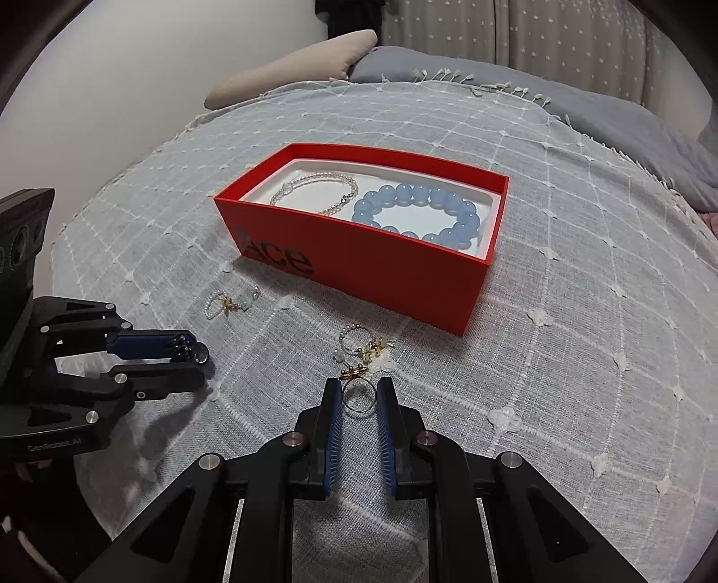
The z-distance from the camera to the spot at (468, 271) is 4 inches.
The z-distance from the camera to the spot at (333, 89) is 21 inches.
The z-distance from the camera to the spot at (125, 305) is 8 inches.
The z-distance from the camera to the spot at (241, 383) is 6 inches.
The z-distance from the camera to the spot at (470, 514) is 2 inches.
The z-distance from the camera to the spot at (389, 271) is 5 inches.
